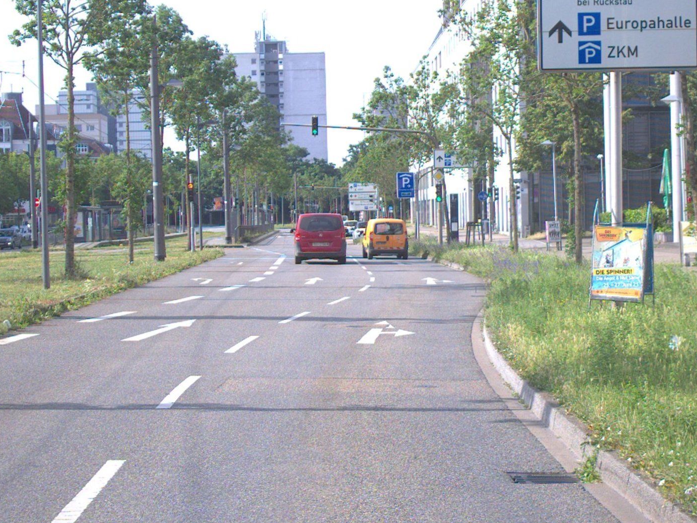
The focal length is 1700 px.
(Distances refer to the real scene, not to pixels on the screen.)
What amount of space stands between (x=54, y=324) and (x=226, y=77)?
135 feet

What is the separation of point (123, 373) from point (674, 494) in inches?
370

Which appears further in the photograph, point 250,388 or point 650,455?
point 250,388

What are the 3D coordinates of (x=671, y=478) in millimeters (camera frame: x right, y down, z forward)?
(1706, 1138, 9015)

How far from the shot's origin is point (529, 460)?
11039 mm

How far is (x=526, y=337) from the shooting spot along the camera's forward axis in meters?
18.2

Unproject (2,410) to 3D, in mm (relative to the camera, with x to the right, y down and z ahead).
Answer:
(-2771, 1180, 13625)

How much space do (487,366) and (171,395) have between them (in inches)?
175

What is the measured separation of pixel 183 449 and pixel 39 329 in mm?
12270

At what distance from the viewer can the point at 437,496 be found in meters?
9.58

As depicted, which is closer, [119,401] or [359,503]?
[359,503]

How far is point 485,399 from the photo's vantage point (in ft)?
48.0

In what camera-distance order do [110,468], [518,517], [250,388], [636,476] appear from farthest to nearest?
[250,388], [110,468], [636,476], [518,517]

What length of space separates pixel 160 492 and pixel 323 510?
1.07 meters

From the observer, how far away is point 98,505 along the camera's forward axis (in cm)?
914

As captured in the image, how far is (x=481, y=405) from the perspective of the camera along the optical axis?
572 inches

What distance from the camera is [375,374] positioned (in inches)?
670

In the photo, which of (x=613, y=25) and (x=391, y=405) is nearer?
(x=391, y=405)

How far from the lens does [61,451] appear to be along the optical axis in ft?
37.1

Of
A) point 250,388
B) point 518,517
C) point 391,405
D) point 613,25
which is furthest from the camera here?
point 613,25

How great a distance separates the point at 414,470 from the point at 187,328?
13563 mm

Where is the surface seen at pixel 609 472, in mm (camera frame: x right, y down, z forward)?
(1577, 1268, 10324)

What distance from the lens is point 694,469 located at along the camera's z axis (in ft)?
29.5
